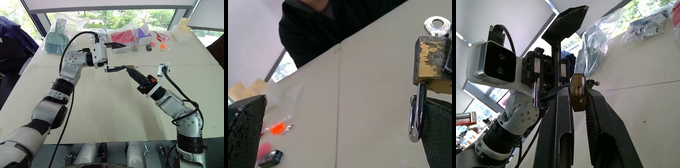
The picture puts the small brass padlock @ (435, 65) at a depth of 9.7 centimeters.
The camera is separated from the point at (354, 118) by 37.7 centimeters.
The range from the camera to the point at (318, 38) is 82.2 centimeters.
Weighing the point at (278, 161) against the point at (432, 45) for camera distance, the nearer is the point at (432, 45).
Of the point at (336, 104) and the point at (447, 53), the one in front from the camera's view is the point at (447, 53).
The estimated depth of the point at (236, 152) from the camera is 6.6 centimeters.
